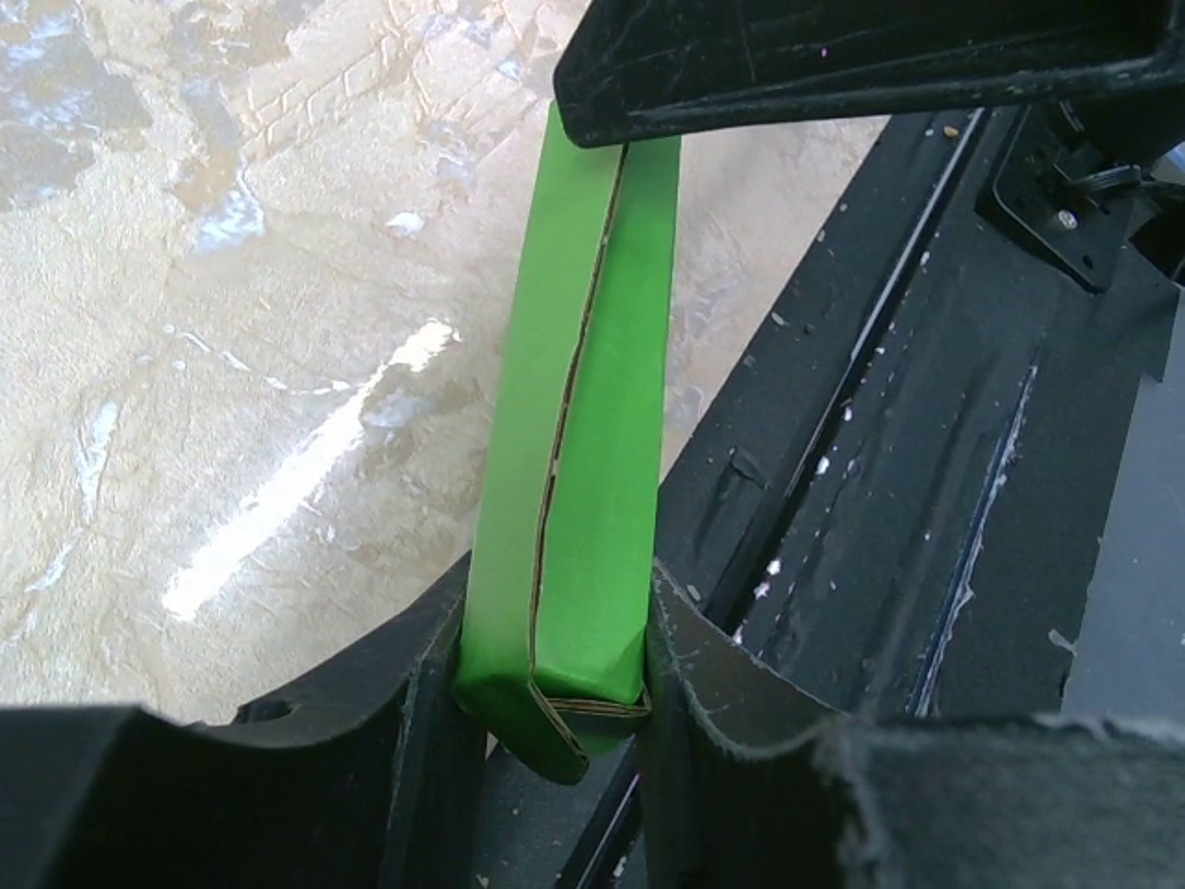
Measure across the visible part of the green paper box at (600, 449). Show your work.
Actual size ≈ 2.7 cm
Edge pixels: (491, 437), (660, 457)
Size in the image = √((660 − 491)² + (457 − 437)²) = 170 px
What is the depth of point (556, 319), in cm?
11.9
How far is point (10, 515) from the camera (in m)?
0.16
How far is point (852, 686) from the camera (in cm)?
21.4
